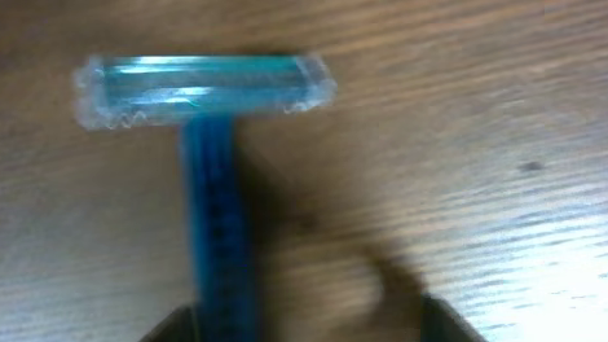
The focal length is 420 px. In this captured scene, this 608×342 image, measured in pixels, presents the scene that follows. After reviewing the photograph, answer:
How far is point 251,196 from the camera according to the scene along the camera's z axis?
0.316ft

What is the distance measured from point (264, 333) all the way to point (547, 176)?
0.074 meters

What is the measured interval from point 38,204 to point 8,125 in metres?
0.020

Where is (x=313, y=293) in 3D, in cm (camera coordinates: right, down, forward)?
(0.2, 2.9, 9.9)

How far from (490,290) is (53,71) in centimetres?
11.2

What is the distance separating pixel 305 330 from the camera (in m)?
0.100

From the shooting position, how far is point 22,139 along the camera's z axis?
96mm

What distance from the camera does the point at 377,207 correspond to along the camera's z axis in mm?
96

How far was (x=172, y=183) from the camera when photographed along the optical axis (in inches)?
3.80

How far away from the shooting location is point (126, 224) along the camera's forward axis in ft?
0.323

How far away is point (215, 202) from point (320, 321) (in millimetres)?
38

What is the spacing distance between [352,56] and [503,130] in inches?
1.44

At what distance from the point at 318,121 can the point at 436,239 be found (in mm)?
38

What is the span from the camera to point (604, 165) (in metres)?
0.093

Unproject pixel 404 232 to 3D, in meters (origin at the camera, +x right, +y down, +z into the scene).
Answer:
(0.023, 0.014, 0.096)

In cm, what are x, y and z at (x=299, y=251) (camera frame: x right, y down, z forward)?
(-0.1, 1.9, 9.8)

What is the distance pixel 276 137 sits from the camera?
94mm

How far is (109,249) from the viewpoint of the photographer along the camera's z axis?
9.9cm
